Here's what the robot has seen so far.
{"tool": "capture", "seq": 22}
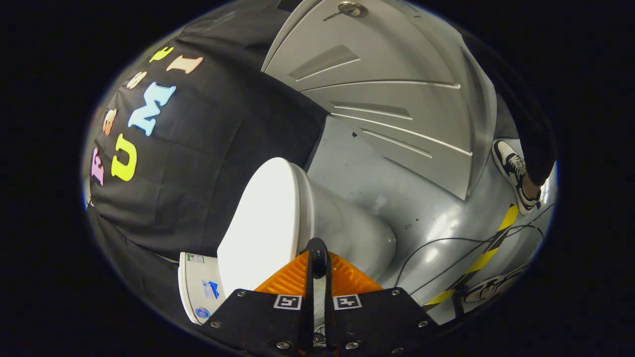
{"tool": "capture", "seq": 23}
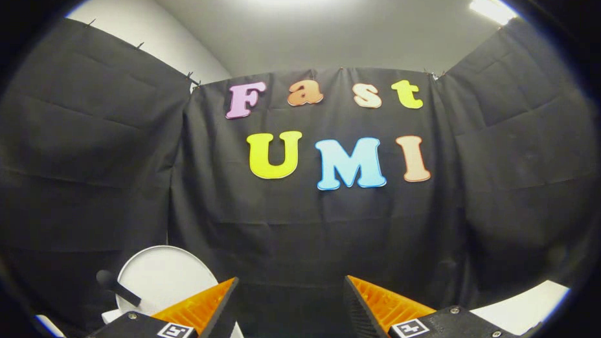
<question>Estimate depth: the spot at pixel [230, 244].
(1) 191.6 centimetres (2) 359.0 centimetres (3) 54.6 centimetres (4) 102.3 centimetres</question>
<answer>4</answer>
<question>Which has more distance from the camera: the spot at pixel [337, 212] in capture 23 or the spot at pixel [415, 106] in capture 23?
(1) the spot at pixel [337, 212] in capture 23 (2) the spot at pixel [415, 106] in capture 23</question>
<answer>2</answer>
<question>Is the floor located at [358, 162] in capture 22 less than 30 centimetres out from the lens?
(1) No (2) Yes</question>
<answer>1</answer>
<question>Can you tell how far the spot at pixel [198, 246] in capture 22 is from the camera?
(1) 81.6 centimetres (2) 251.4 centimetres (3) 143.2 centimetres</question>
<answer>1</answer>
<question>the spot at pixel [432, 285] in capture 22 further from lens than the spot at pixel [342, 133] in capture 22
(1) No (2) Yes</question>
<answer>1</answer>
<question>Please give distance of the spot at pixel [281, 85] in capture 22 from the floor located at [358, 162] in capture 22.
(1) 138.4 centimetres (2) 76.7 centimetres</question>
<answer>2</answer>
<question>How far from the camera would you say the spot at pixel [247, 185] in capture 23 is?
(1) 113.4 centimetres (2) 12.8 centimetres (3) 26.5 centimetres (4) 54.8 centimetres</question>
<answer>1</answer>
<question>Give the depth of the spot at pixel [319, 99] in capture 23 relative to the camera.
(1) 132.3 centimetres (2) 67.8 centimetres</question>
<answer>1</answer>
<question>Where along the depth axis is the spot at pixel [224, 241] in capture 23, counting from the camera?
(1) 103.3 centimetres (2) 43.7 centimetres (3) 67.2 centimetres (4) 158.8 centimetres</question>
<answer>1</answer>
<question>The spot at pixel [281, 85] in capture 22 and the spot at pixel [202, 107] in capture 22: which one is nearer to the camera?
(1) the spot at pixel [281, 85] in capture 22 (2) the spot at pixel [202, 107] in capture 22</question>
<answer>2</answer>
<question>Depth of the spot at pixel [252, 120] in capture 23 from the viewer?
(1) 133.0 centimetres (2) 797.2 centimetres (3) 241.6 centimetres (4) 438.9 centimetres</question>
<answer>1</answer>
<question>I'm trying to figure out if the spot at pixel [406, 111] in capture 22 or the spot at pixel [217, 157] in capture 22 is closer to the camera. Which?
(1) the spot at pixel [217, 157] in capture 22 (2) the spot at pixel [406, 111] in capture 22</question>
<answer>2</answer>
